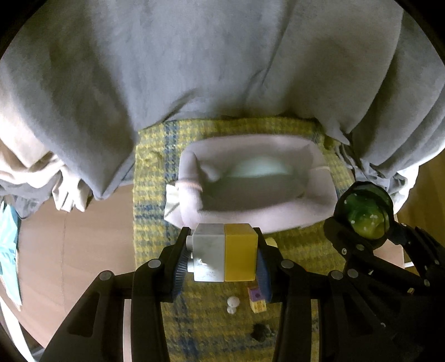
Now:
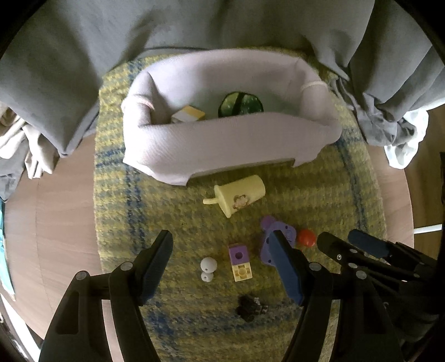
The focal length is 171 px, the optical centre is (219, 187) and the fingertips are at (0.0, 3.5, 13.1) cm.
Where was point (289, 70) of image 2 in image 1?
[301, 152]
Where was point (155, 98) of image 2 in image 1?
[199, 178]
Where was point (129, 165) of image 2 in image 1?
[169, 222]
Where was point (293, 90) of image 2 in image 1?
[303, 169]
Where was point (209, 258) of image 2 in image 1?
[234, 297]
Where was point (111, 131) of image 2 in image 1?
[149, 187]
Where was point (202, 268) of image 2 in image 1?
[228, 304]
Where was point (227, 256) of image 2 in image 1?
[247, 295]
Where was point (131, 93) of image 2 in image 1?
[183, 175]
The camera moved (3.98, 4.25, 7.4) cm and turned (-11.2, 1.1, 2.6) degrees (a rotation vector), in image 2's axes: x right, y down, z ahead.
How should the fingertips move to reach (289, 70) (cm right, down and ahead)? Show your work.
Match in image 1: (301, 152)
Lens distortion: too large to triangulate
Depth ≈ 18.5 cm
Right of the camera ≈ 9.9 cm
Down from the camera ≈ -16.5 cm
Offset = (right, down, depth) − fingertips = (9.9, -16.5, 18.5) − (0.0, 3.5, 13.1) = (9.9, -20.0, 5.4) cm
Between the fingers? no
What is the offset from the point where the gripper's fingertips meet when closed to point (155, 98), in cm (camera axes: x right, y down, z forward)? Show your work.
Match in image 1: (199, 178)
Lens distortion: too large to triangulate
Depth ≈ 16.7 cm
Right of the camera ≈ -7.4 cm
Down from the camera ≈ -10.0 cm
Offset = (right, down, depth) − fingertips = (-7.4, -10.0, 16.7) − (0.0, 3.5, 13.1) = (-7.4, -13.5, 3.6) cm
Between the fingers? no
